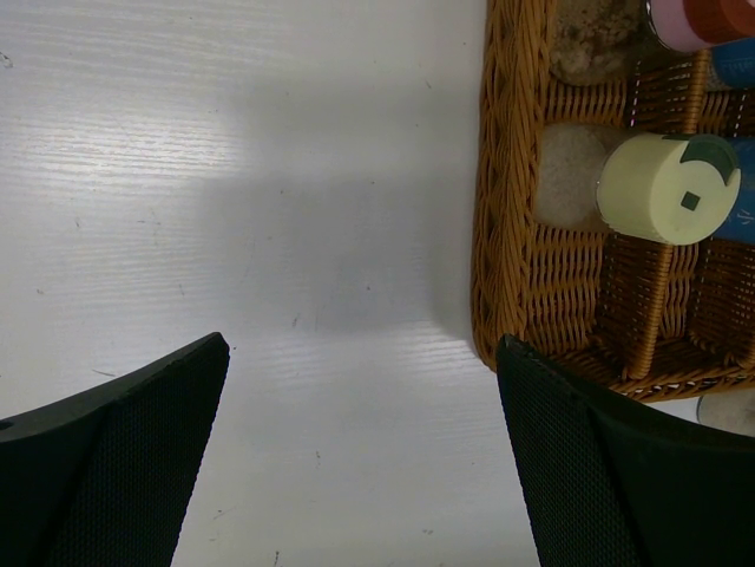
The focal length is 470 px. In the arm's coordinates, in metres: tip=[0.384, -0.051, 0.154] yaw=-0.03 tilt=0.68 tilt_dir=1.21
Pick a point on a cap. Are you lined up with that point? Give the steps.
Cap: pixel (667, 188)
Where the gripper would land, going straight down: (310, 259)
Offset right in the image ≈ 0.136 m
Offset up in the image ≈ 0.047 m
Image right, in the arm's axes = (cos(yaw), sin(yaw)) = (cos(-0.03), sin(-0.03)) = (1.000, -0.030)
Image up, in the arm's axes = (-sin(yaw), cos(yaw)) = (0.030, 1.000)
Move = offset right × image right + offset up × image up = 0.136 × (1.000, -0.030) + 0.047 × (0.030, 1.000) = (0.137, 0.043) m
Goal = tip + move = (0.384, -0.051) + (0.137, 0.043) = (0.521, -0.008) m
Length of the move = √(0.137² + 0.043²) = 0.144 m
Lined up (within 0.02 m)? 0.144 ≥ 0.02, so no
